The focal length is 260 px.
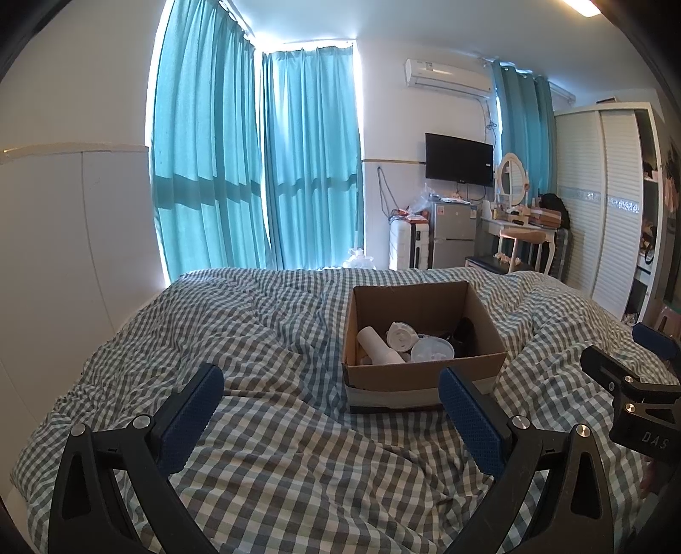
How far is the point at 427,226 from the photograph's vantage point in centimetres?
192.8

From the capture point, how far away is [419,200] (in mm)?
2040

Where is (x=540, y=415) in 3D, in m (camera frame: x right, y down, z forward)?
(0.266, 0.156, 0.224)

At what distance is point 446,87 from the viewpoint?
66.99 inches

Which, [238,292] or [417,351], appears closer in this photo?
[417,351]

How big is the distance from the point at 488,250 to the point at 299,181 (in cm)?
192.9

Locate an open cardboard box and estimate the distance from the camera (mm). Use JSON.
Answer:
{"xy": [419, 375], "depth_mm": 295}

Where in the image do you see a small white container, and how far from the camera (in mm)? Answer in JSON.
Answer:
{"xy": [400, 335], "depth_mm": 405}

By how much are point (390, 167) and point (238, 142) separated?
1.331 metres

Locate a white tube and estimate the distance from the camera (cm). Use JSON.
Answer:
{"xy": [377, 346], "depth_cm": 39.3}

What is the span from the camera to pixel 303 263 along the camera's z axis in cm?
260.7

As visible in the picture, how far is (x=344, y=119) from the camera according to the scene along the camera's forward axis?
206.2 cm

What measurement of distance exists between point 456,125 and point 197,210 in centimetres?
231.7

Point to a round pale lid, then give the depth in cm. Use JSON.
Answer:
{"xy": [432, 351], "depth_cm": 32.8}

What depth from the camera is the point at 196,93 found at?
948 mm

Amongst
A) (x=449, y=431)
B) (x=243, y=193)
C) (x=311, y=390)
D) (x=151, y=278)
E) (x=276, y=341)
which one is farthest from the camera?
(x=243, y=193)

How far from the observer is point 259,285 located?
0.766m

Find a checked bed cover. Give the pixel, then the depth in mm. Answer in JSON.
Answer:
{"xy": [272, 460], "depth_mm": 196}

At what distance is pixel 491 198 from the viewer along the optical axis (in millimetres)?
2115

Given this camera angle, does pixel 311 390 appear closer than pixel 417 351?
No

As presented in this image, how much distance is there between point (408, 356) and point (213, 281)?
2.009 feet

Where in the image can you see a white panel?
(64, 255)

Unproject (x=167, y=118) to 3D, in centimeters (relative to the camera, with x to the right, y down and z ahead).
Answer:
(-72.4, -77.0, 79.8)
